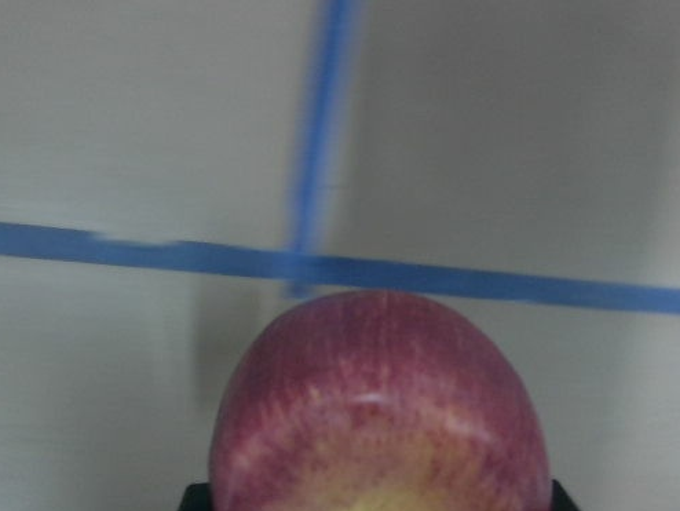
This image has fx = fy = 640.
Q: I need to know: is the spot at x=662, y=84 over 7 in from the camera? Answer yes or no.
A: Yes.
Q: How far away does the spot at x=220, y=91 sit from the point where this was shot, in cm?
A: 20.0 cm or so.
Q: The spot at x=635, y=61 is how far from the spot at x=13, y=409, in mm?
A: approx 239 mm
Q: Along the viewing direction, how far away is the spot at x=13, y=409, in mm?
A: 203 mm, roughly.
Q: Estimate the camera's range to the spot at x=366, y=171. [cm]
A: The depth is 21.3 cm.
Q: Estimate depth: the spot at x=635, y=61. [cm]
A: Maybe 22.4 cm.
